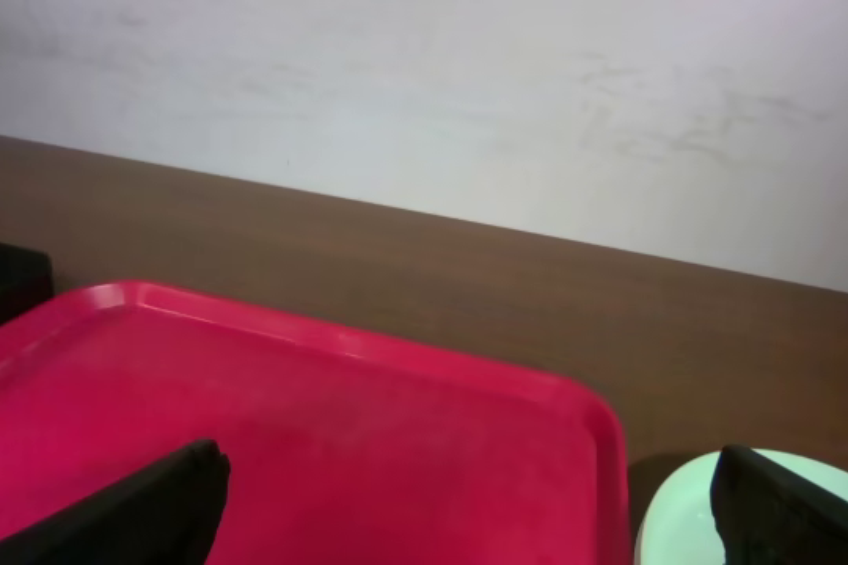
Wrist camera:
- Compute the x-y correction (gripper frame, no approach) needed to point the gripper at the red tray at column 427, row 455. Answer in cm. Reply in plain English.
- In the gripper's own frame, pointing the fingers straight at the red tray at column 427, row 455 calls for a shift of 2.4cm to the left and 15.1cm down.
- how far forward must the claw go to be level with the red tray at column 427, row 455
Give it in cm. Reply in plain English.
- Depth-wise, along the approach, the red tray at column 427, row 455 lies in front of the fingers by 16.2cm.
